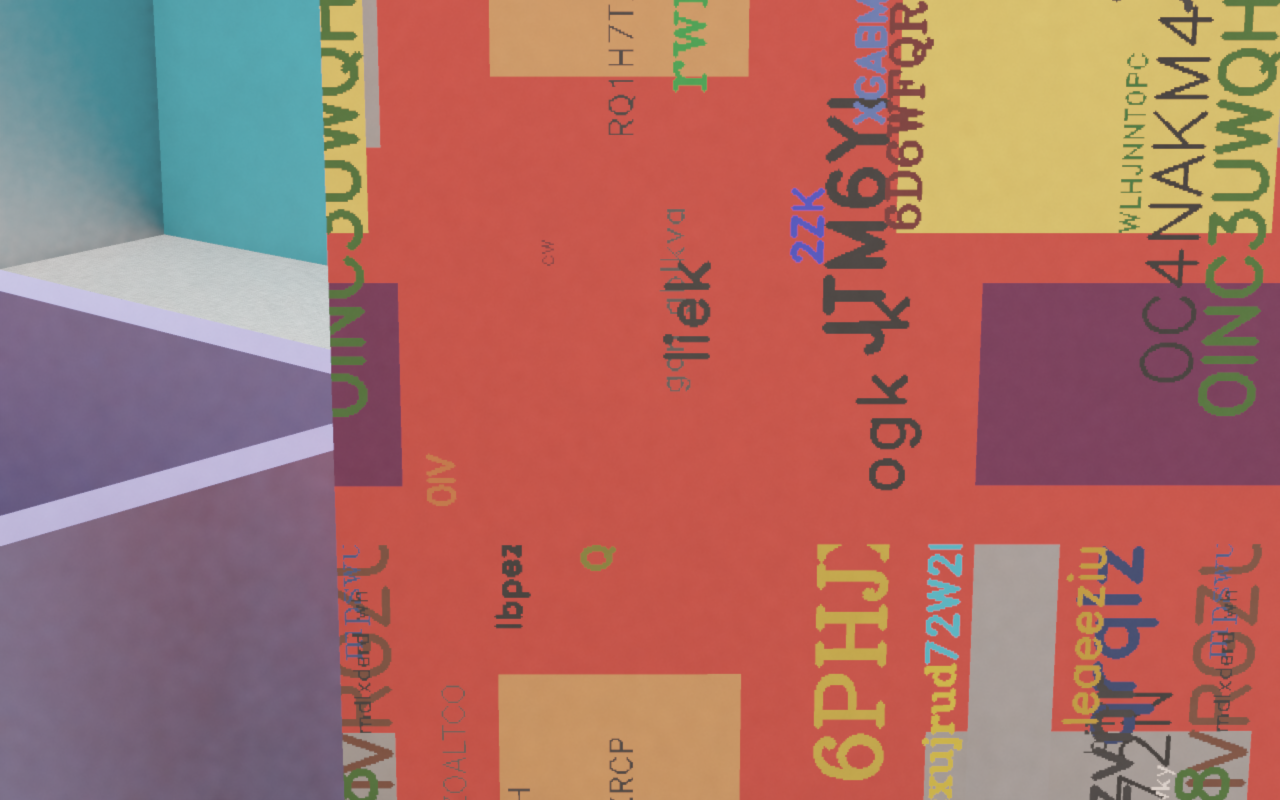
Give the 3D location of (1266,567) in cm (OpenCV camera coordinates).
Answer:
(9.6, 2.6, 40.1)

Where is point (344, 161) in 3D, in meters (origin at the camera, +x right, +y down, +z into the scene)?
(-0.043, -0.035, 0.383)

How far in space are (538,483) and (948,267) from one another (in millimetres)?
70

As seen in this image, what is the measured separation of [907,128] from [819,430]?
4.7 centimetres

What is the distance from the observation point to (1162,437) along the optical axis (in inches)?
15.56

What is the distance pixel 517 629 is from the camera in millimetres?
402

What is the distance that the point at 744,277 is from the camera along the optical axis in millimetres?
388

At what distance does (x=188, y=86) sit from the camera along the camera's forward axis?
4652 millimetres

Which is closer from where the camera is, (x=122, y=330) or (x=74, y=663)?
(x=74, y=663)

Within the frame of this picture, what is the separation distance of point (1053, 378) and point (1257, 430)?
32 mm

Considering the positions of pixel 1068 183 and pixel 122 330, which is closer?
pixel 1068 183

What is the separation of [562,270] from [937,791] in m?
0.102

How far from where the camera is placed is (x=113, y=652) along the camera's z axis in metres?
0.444

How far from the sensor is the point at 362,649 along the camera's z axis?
15.87 inches

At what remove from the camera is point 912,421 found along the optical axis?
394 mm

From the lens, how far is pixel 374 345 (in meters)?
0.390

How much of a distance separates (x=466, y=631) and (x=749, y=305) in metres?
0.067

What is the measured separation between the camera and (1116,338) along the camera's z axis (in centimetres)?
39.1

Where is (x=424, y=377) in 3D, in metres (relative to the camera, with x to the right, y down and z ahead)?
(-0.032, -0.003, 0.392)

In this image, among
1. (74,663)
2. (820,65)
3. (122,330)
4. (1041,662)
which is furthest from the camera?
(122,330)

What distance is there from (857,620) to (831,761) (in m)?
0.024

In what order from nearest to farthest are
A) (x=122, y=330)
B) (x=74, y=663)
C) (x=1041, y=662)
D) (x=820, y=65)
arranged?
1. (x=820, y=65)
2. (x=1041, y=662)
3. (x=74, y=663)
4. (x=122, y=330)
